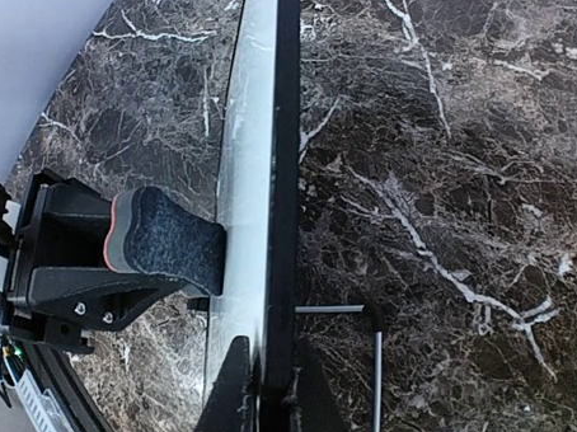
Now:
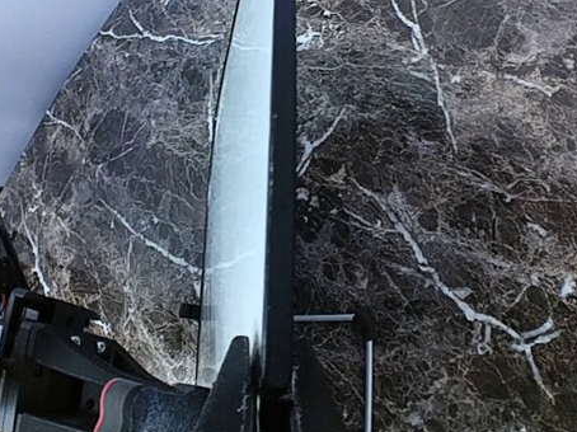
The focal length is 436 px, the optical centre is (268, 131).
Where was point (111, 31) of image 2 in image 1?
[104, 31]
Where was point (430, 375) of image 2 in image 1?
[432, 357]
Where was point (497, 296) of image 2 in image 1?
[495, 277]
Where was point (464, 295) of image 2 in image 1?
[463, 277]
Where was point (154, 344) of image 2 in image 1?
[157, 339]
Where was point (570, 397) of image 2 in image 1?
[571, 374]
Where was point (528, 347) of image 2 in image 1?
[528, 326]
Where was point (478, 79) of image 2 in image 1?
[469, 65]
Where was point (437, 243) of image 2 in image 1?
[434, 227]
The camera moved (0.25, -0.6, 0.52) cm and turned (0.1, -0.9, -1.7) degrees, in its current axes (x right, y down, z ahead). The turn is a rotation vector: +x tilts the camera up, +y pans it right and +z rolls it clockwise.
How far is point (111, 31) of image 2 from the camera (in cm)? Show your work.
In image 1: (104, 31)
Lens distortion: too large to triangulate
Estimated depth ~ 65.2 cm
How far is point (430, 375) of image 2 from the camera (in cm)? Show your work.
In image 1: (432, 357)
Lens distortion: too large to triangulate
Estimated depth ~ 25.2 cm
